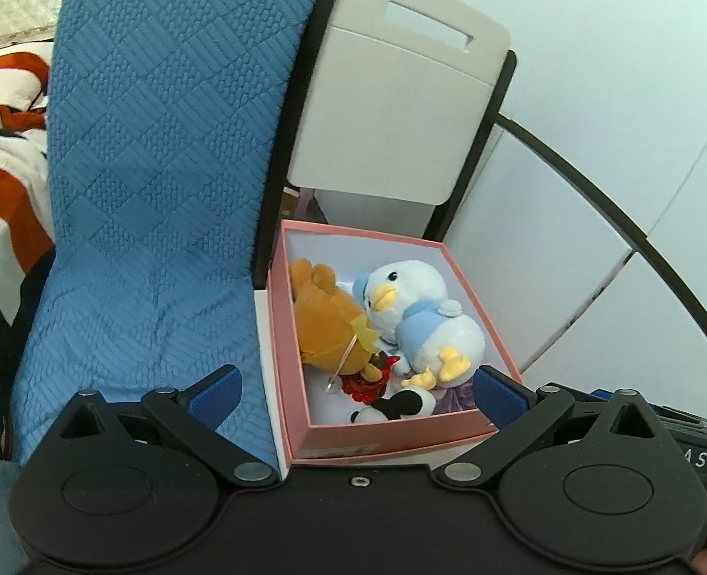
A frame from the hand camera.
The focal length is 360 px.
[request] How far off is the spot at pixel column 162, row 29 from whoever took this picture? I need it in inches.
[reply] That's 13.3 inches.
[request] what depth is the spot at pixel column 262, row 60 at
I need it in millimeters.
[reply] Maybe 413 millimeters.
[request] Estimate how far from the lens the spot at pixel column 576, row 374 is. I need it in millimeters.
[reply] I'd say 490 millimeters.
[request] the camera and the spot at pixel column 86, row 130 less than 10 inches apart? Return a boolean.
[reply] false
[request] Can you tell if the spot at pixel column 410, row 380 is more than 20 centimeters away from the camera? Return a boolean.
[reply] true
